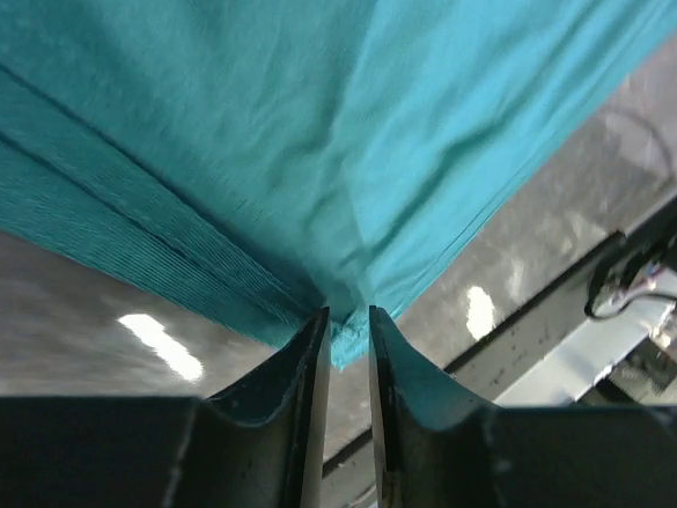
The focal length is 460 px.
Give me the depth of the surface at (345, 370). Give it in mm. Reply in plain English.
That's 192mm.
Which is closer to where the photo was taken from, the surface at (174, 117) or the surface at (328, 345)? Reply in plain English.
Looks like the surface at (174, 117).
how far the surface at (409, 110) from the surface at (328, 345)
Give it in mm. Reply in plain English.
69mm
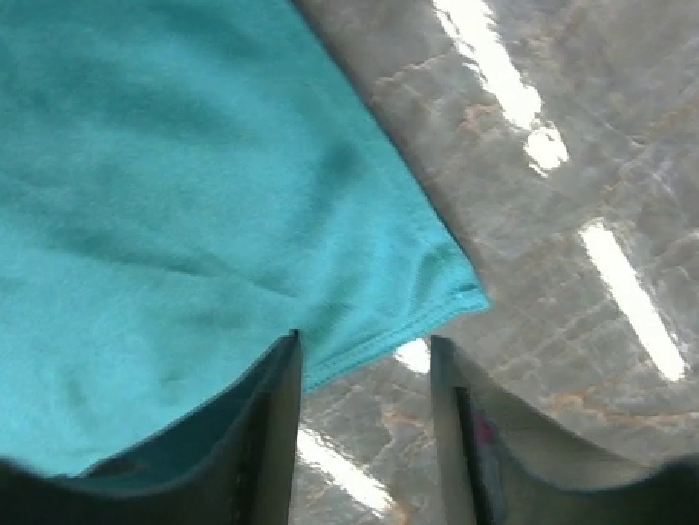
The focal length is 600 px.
Give me the depth of the surface at (577, 296). Give it in mm. Reply in plain English.
That's 213mm.
Which is closer to where the photo was taken from, the surface at (523, 388) or the surface at (100, 0)? Reply in plain English.
Looks like the surface at (100, 0).
how far the surface at (519, 26) from the surface at (523, 388)
Give it in mm. Reply in plain English.
144mm
